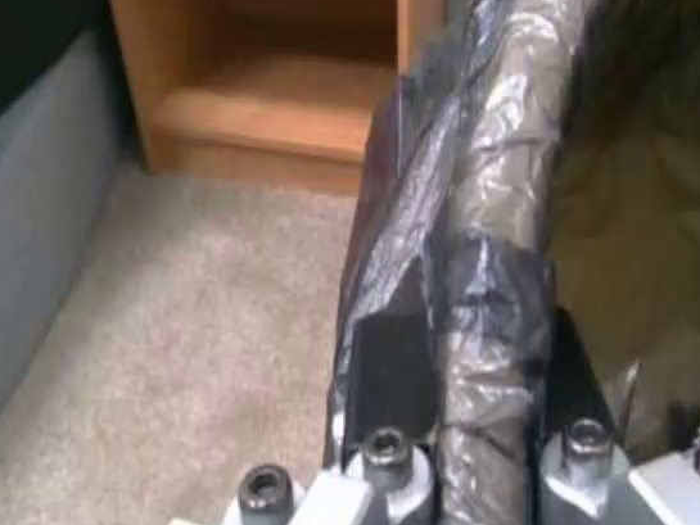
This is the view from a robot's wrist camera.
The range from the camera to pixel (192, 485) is 642 millimetres.
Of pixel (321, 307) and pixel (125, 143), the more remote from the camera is pixel (125, 143).
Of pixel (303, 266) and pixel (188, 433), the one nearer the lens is pixel (188, 433).
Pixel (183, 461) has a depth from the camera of 659 millimetres.
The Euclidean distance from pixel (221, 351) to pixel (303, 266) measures 141 millimetres.
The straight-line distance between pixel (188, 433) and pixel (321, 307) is 192 millimetres.
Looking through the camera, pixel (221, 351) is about 746 millimetres away.
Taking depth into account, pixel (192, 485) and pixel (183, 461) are 27 millimetres apart.
